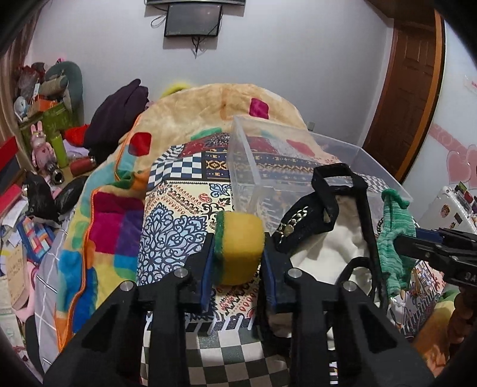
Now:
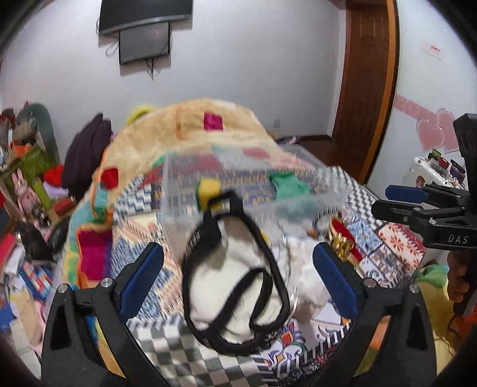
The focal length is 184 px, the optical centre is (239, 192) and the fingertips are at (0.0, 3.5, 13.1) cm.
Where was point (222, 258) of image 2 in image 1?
[320, 244]
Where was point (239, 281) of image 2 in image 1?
[343, 274]
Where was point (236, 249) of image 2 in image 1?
[334, 236]
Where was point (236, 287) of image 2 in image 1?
[341, 280]
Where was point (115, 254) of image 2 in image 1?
[150, 224]
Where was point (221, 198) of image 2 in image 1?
[333, 173]
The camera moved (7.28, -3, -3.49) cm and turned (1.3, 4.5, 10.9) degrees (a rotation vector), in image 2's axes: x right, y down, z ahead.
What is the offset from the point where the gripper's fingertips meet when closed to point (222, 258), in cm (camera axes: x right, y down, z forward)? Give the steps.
Match in image 1: (320, 244)
Lens distortion: too large to triangulate
Depth by eye ≈ 16.3 cm
Right of the camera ≈ -1.6 cm
Down from the camera ≈ 6.1 cm
From the fingertips = (right, down, depth) - fingertips = (-1.6, 6.1, 16.3) - (0.0, 3.5, 13.1) = (-1.6, 2.6, 3.2) cm
Is that point where the fingertips would close? no
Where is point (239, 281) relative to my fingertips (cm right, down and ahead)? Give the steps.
Match in image 1: (343, 274)
Lens distortion: too large to triangulate
Depth by eye ≈ 14.2 cm
Right of the camera ≈ 0.0 cm
Down from the camera ≈ 7.6 cm
From the fingertips = (right, down, depth) - fingertips = (0.0, 7.6, 14.2) - (0.0, 3.5, 13.1) = (0.0, 4.1, 1.1) cm
Is that point where the fingertips would close? no
